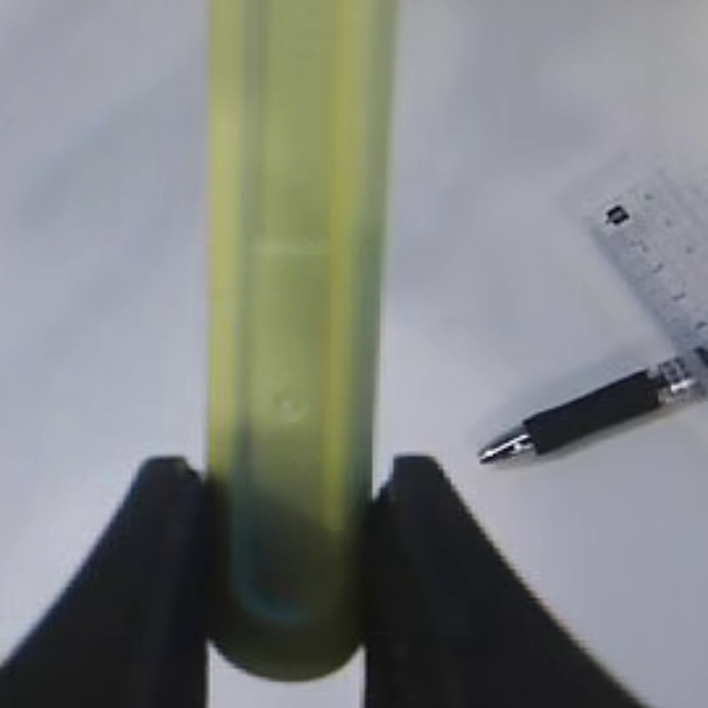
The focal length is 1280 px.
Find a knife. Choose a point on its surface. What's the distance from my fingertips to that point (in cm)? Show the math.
Where the fingertips would meet: pixel (281, 495), depth ≈ 12.1 cm
Knife: pixel (305, 119), depth ≈ 9.8 cm
Forward = object depth − fingertip depth = 9.8 − 12.1 = -2.3 cm
Right of the fingertips ≈ 0.2 cm
Down from the fingertips ≈ -3.4 cm
Straight-line distance = √(forward² + right² + down²) = √((-2.3)² + 0.2² + (-3.4)²) = 4.1 cm
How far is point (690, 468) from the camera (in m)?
0.37
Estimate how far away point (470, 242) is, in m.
0.41
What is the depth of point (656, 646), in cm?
35.7
